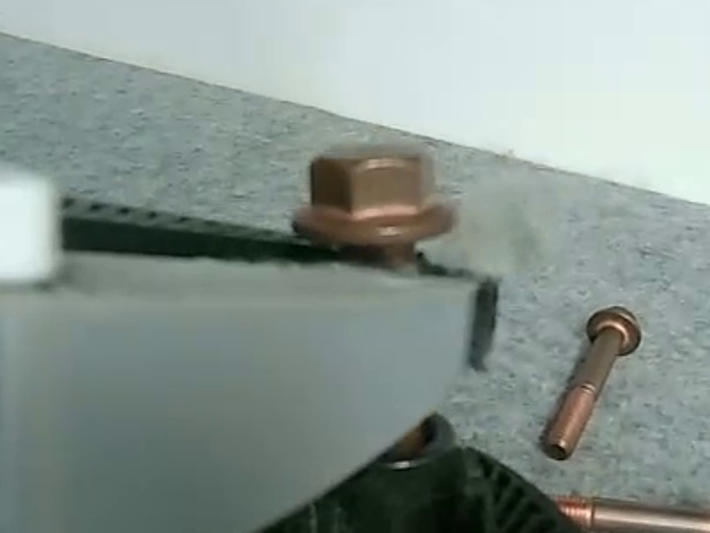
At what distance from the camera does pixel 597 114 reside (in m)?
0.418

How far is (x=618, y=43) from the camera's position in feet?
1.307

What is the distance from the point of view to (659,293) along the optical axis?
1.091ft

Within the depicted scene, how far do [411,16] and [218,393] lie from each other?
419 millimetres

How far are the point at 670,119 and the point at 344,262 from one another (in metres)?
0.347

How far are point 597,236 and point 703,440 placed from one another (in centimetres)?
14.3

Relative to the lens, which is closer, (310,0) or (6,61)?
(310,0)

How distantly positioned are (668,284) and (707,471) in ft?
0.388

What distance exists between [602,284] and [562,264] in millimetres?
21

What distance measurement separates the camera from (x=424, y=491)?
0.111m

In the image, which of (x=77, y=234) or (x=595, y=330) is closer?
(x=77, y=234)

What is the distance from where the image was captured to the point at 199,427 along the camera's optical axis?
0.059 metres

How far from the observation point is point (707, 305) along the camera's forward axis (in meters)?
0.325

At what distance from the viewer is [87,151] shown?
1.439 ft

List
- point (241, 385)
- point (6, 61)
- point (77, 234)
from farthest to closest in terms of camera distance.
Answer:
point (6, 61), point (77, 234), point (241, 385)

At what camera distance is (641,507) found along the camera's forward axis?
0.702 ft

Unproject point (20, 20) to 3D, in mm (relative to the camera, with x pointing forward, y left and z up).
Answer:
(605, 232, 171)

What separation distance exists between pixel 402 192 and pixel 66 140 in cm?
38.5

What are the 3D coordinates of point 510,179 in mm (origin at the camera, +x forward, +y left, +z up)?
(431, -84, 47)

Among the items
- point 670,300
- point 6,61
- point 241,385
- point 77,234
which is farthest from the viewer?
point 6,61

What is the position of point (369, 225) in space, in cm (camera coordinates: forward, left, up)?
(10.1, -0.2, 0.5)

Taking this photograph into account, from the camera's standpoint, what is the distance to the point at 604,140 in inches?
16.57

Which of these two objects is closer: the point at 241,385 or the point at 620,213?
the point at 241,385
